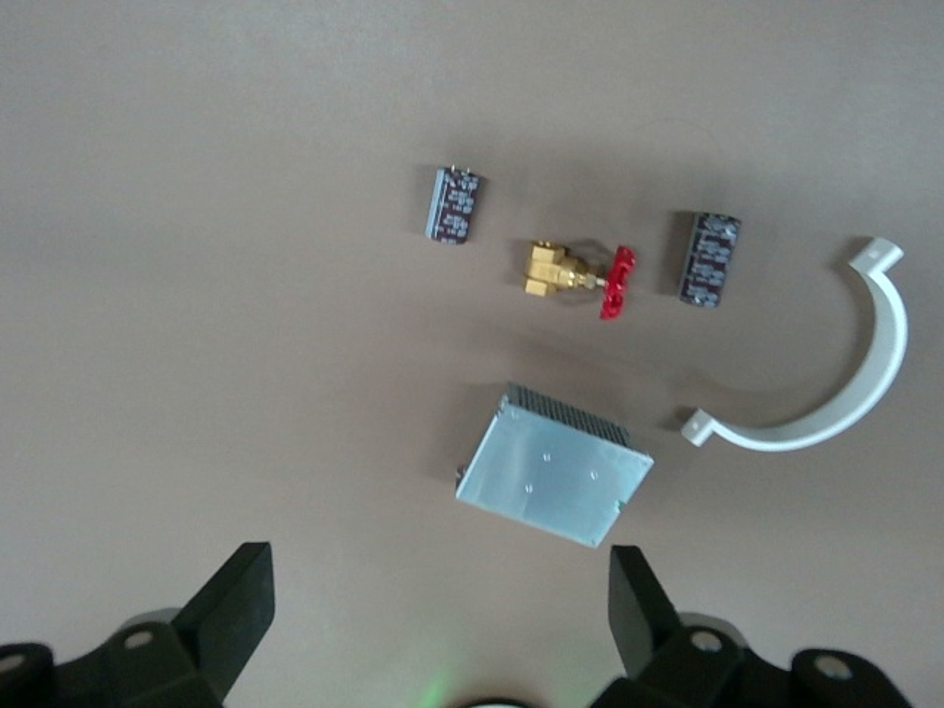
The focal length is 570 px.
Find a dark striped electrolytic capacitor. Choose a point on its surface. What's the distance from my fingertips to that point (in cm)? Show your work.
Where the fingertips would meet: at (440, 576), depth: about 16.4 cm
Dark striped electrolytic capacitor: at (716, 232), depth: about 38.4 cm
Forward = object depth - fingertip depth = 38.4 - 16.4 = 22.0 cm
Right of the fingertips: about 17.2 cm
Down from the fingertips: about -14.9 cm
Total distance = sqrt(forward^2 + right^2 + down^2) = sqrt(22.0^2 + 17.2^2 + (-14.9)^2) = 31.7 cm
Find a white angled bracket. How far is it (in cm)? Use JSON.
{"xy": [866, 387], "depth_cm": 44.0}
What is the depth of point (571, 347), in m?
0.450
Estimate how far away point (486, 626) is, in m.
0.575
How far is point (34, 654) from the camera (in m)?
0.099
